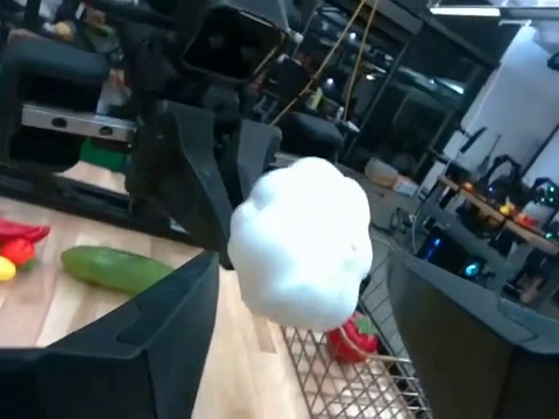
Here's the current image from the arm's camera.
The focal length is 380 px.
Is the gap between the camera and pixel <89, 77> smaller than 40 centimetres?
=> Yep.
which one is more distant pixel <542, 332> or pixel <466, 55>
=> Pixel <466, 55>.
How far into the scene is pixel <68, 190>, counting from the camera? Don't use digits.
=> Fifty-four centimetres.
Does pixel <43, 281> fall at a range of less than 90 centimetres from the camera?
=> Yep.
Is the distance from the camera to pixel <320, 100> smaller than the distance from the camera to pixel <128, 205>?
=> Nope.
